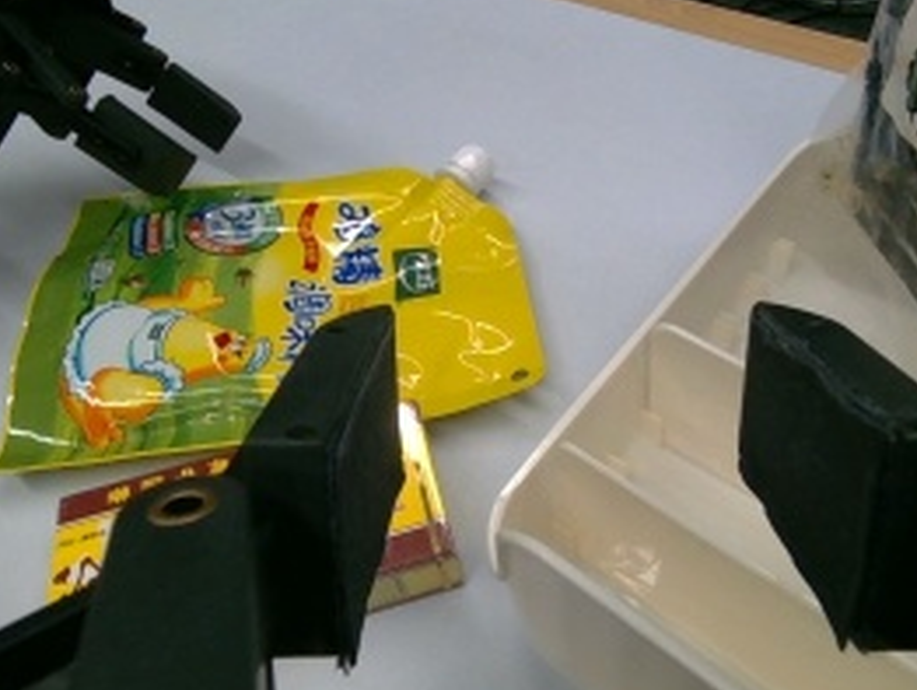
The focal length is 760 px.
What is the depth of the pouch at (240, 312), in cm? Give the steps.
True span ≈ 20.0 cm
Edges: (20, 343), (523, 274)
Apparent span = √((523 - 20)² + (343 - 274)²) = 508 px
Depth = focal length × true span / apparent span = 760 × 20.0 / 508 = 29.9 cm
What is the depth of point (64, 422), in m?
0.277
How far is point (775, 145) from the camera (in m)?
0.379
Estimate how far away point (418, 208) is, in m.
0.349
